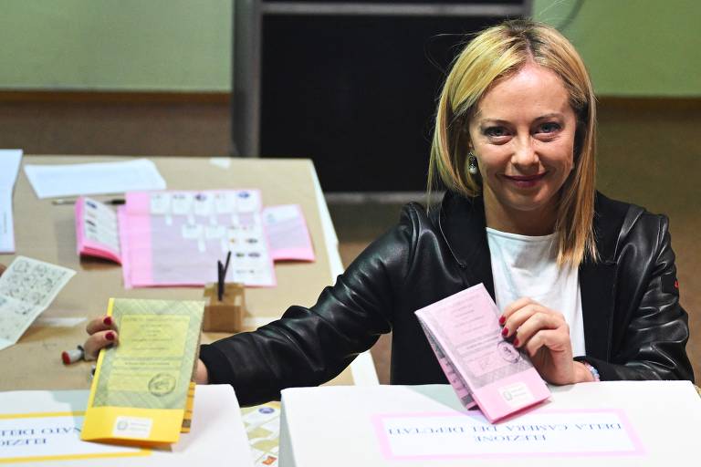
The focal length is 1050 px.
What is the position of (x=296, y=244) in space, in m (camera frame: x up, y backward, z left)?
(-0.03, -2.37, 0.12)

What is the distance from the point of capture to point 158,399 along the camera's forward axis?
0.99 meters

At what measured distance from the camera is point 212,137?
538cm

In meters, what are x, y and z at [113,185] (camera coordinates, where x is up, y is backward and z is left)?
(0.12, -2.61, 0.59)

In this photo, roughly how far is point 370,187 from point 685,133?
2367 mm

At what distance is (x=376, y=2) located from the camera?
434cm

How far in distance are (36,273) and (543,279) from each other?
1080 mm

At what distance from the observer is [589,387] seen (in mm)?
1098

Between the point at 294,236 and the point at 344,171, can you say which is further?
the point at 344,171

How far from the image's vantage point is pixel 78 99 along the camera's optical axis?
220 inches

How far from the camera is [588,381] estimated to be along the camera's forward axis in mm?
1213

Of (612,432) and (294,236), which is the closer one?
(612,432)

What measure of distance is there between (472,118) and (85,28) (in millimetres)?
4222

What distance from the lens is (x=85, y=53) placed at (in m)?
5.39

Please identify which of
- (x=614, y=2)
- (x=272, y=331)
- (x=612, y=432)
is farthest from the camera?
(x=614, y=2)

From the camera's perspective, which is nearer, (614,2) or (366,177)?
(614,2)

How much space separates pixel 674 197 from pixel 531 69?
93 cm

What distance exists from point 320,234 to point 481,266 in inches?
35.3

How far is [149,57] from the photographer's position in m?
5.44

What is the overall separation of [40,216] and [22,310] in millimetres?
458

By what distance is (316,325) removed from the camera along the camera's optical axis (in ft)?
5.00

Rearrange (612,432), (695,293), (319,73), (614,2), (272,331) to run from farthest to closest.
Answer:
(319,73), (695,293), (614,2), (272,331), (612,432)

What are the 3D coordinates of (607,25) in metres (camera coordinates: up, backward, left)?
(0.42, -2.11, -0.52)
